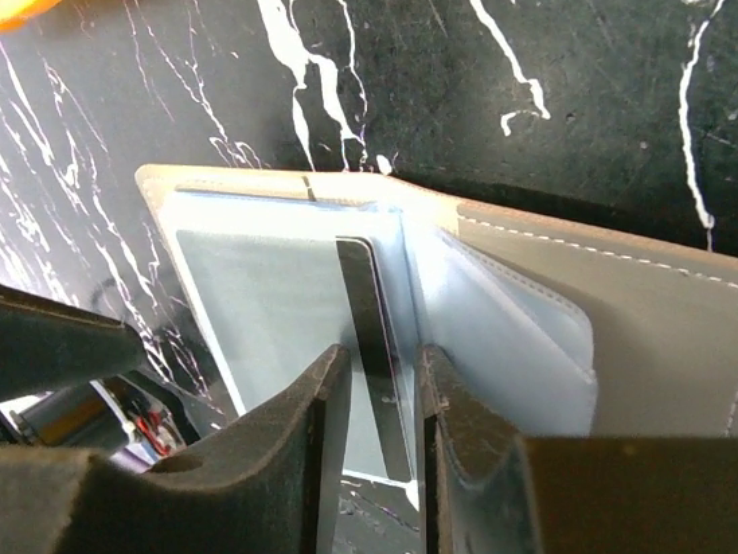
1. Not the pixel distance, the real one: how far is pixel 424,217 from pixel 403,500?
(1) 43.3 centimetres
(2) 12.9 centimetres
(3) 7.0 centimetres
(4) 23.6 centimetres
(2)
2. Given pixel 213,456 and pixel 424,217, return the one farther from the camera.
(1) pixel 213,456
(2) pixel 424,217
(2)
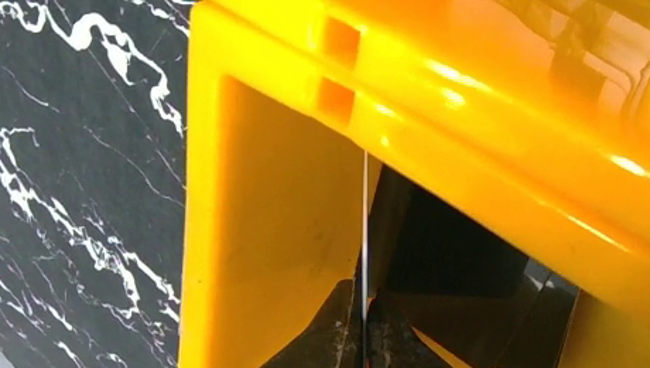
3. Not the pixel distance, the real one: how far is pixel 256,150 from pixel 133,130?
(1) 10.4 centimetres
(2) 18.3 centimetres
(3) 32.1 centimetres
(2)
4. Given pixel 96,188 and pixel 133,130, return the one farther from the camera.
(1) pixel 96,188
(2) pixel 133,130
(1)
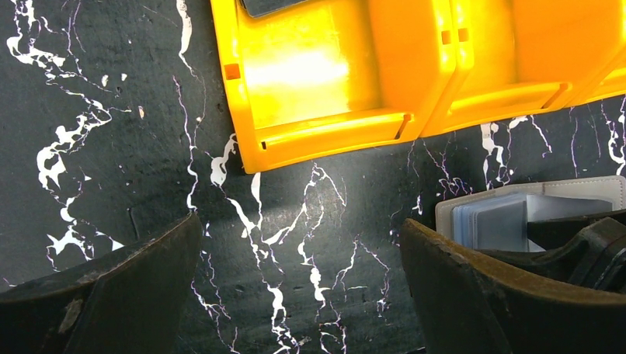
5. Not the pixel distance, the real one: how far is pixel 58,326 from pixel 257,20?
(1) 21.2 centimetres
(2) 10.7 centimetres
(1)
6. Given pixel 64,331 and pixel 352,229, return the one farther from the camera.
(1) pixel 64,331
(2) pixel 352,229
(2)
